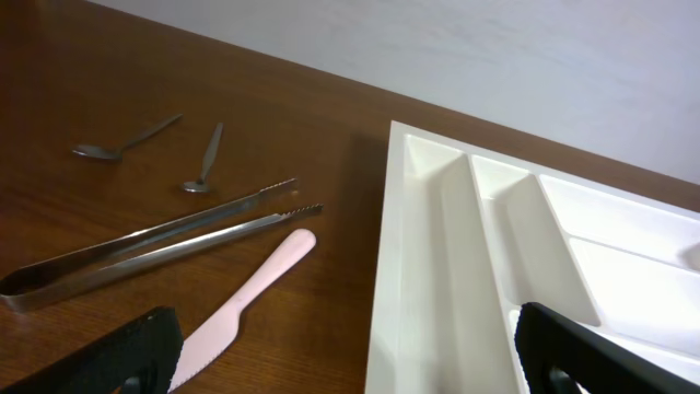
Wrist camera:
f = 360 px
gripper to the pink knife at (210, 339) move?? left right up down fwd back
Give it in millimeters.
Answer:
88 left / 107 down / 90 forward
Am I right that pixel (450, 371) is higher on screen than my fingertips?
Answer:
no
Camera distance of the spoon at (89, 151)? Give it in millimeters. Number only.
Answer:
320
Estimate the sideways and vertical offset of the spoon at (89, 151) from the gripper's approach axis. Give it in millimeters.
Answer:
239 left / 31 down
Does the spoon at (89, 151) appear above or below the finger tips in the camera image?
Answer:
above
